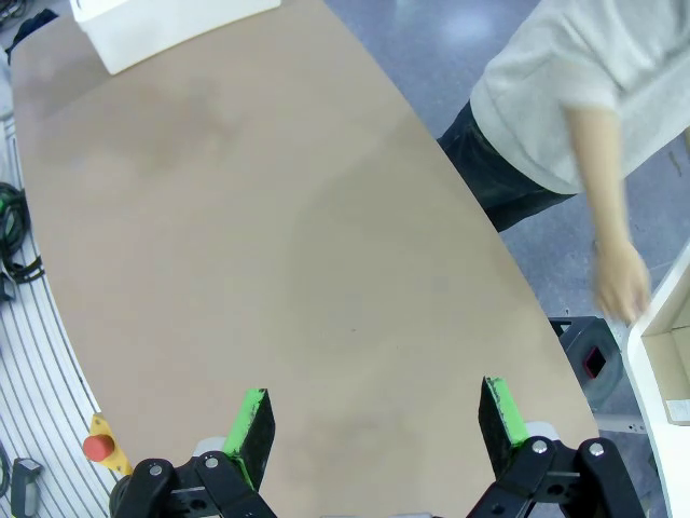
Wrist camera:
Question: which of the spot at (x=634, y=449) and the spot at (x=650, y=147) does the camera see from farther away
Answer: The spot at (x=634, y=449).

Question: From the camera's point of view, how much farther is the spot at (x=404, y=128) than the spot at (x=573, y=96)?
Answer: 12.6 cm.

Question: Tell me whether the spot at (x=350, y=386) is closer to the camera than the spot at (x=502, y=199).
Answer: Yes.

Question: Length of the straight line joining the spot at (x=634, y=449) and the spot at (x=167, y=138)?
Answer: 221.3 cm.

Question: depth of the spot at (x=167, y=138)
Answer: 50.2 cm.

Question: Determine the distance from the spot at (x=573, y=96) to the spot at (x=502, y=199).
Answer: 34.3 cm.

